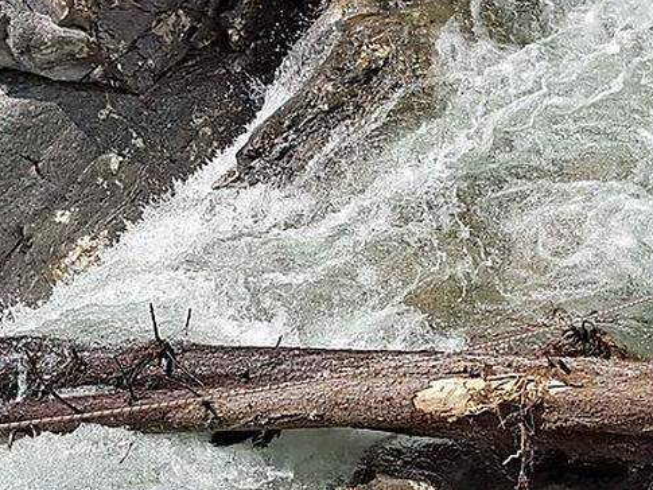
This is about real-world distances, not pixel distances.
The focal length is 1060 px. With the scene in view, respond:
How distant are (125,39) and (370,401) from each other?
468 centimetres

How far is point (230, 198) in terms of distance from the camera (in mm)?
8387

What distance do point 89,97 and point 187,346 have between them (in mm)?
3818

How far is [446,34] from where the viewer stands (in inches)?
343

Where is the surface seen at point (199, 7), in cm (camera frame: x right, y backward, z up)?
(-104, -872, 194)

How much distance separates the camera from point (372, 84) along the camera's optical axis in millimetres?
8477

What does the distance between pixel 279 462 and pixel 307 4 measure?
4.72 metres

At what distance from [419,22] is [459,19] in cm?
34

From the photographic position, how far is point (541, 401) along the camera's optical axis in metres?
4.89

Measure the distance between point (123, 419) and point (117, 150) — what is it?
3917 mm

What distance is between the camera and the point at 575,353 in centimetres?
552

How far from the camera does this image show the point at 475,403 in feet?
16.3

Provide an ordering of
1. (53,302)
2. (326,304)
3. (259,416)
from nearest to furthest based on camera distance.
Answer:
(259,416)
(326,304)
(53,302)

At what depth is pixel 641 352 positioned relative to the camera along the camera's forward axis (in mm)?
6262

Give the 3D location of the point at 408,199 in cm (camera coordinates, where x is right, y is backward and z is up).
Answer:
(59, -766, 32)

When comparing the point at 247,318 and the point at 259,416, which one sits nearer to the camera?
the point at 259,416

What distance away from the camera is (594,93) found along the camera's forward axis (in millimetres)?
8259

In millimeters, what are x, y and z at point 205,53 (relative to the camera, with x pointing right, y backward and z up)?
(-1027, -8983, 1618)

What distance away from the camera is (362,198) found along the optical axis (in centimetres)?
781

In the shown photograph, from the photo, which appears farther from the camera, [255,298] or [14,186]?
[14,186]

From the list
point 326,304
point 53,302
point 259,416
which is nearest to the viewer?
point 259,416

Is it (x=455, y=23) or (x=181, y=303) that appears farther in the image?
(x=455, y=23)

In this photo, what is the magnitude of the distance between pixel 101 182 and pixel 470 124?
3082 millimetres
